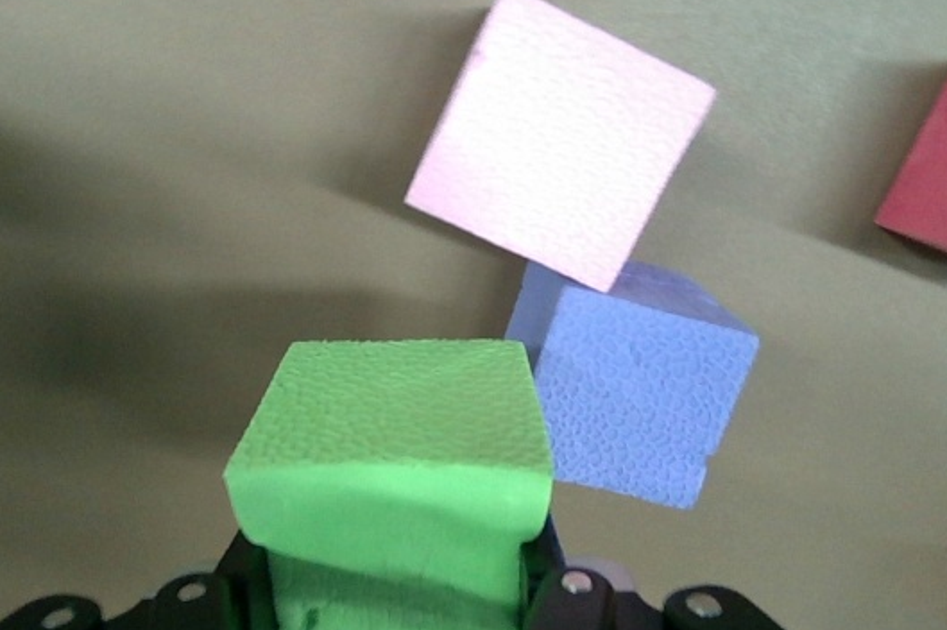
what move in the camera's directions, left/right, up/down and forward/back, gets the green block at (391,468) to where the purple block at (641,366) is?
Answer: right 5.7 centimeters / up 1.2 centimeters / forward 4.3 centimeters
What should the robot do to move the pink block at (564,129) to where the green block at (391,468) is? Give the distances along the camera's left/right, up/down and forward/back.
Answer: left 3.9 centimeters / down 7.0 centimeters / back 4.8 centimeters
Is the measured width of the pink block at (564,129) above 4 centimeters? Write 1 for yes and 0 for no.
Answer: 1
